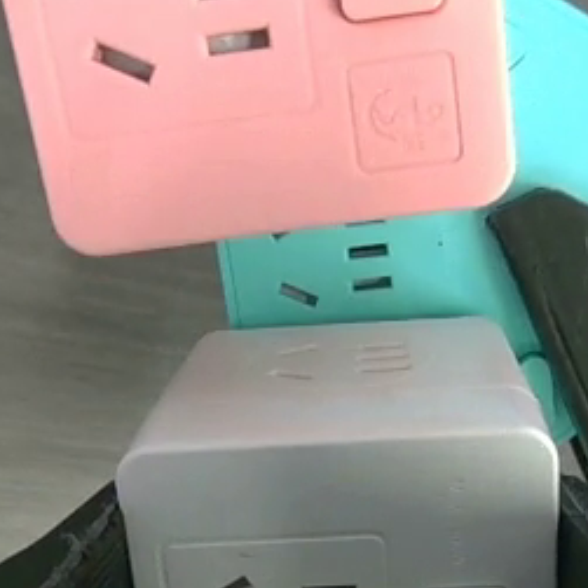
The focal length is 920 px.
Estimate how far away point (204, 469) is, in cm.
12.1
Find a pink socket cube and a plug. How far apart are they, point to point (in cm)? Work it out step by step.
Pink socket cube: pixel (251, 12), depth ≈ 10.9 cm
Plug: pixel (340, 488), depth ≈ 12.1 cm
Gap in the image plane ≈ 5.9 cm
Depth gap = 12.1 - 10.9 = 1.2 cm
Distance = sqrt(gap in the image plane^2 + depth gap^2) = sqrt(5.9^2 + 1.2^2) = 6.0 cm
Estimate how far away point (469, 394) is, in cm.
13.1
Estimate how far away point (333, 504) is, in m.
0.122
